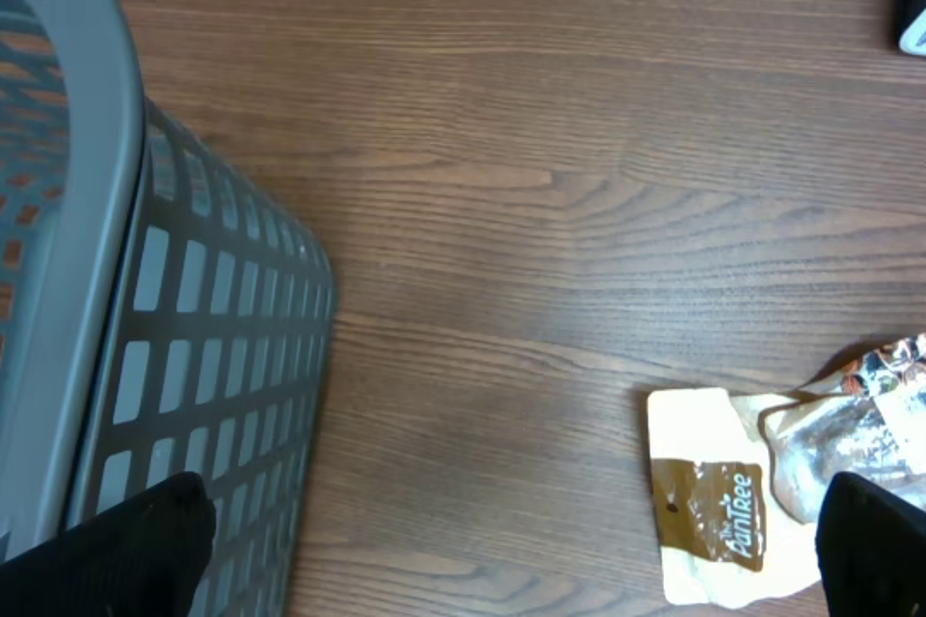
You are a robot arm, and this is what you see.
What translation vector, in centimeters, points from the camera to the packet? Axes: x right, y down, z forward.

(24.4, 6.8, 33.4)

